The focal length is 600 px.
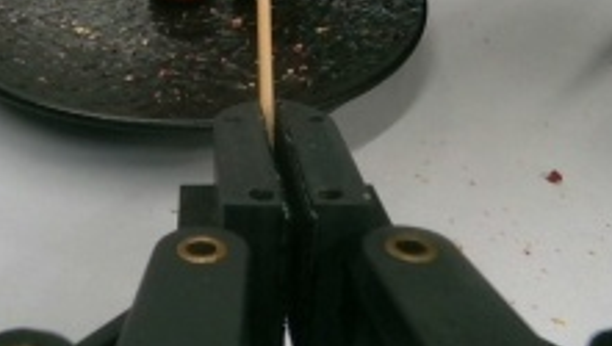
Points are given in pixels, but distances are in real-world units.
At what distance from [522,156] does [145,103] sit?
5.23 inches

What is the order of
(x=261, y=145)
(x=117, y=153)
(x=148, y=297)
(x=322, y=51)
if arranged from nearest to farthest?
(x=148, y=297), (x=261, y=145), (x=117, y=153), (x=322, y=51)

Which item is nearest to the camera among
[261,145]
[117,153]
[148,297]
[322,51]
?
[148,297]

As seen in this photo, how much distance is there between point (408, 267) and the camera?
2.75 inches

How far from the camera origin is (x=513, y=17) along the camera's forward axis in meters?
0.296

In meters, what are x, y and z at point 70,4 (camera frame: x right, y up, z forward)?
(-0.095, 0.068, 0.229)

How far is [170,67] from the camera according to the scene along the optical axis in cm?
21.0

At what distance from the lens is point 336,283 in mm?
80

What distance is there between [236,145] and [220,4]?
0.174 metres

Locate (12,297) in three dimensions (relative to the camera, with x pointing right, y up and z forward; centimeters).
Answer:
(-7.7, -3.3, 15.1)

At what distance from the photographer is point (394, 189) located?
20.4 cm

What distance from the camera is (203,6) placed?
0.811ft

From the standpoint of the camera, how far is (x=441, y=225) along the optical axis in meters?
0.197

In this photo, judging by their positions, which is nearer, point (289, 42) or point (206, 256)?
point (206, 256)

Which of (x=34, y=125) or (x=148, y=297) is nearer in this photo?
(x=148, y=297)

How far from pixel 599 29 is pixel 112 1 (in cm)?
22.4

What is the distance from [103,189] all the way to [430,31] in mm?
166

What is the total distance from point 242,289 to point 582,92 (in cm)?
23.1

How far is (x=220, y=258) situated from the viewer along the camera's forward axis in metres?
0.069

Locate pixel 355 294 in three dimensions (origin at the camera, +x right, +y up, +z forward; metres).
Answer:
(0.006, -0.015, 0.077)

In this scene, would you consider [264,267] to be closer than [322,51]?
Yes

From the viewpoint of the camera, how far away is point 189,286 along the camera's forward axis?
0.211 feet

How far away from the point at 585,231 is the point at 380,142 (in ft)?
0.223
